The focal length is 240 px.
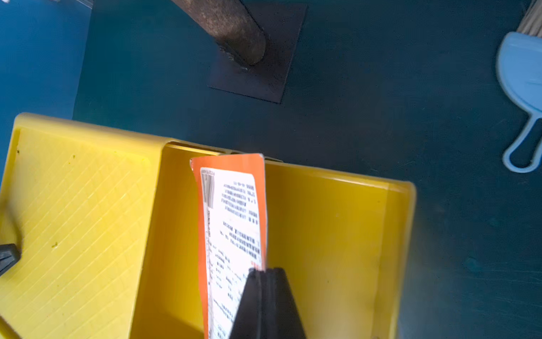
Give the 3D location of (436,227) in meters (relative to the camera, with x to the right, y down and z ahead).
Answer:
(0.179, 0.058, 0.279)

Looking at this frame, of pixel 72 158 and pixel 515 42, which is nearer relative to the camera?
pixel 72 158

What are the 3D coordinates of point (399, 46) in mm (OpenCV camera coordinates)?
(160, -144, 300)

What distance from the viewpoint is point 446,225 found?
10.83 inches

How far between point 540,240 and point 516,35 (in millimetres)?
191

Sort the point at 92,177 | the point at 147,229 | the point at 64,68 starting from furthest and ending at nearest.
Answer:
1. the point at 64,68
2. the point at 92,177
3. the point at 147,229

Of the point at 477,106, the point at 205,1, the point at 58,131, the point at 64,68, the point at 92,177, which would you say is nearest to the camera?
the point at 92,177

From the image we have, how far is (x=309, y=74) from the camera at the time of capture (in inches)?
13.48

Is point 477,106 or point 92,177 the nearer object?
point 92,177

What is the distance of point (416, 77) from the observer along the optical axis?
0.959 ft

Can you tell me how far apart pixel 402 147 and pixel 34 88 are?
0.767m

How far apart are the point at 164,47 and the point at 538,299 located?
2.026ft

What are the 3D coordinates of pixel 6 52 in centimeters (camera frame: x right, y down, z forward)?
(-58.2, -23.8, 47.3)

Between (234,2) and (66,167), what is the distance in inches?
9.40

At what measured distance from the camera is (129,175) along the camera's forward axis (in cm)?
15.2

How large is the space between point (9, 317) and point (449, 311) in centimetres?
41.0

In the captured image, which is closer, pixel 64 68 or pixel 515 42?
pixel 515 42

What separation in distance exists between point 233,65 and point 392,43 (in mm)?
235

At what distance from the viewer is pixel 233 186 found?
106mm

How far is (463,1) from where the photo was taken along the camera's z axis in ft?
0.909

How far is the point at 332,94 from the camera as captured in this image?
329 mm

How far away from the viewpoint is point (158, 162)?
14.2 cm

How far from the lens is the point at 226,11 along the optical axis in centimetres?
26.2
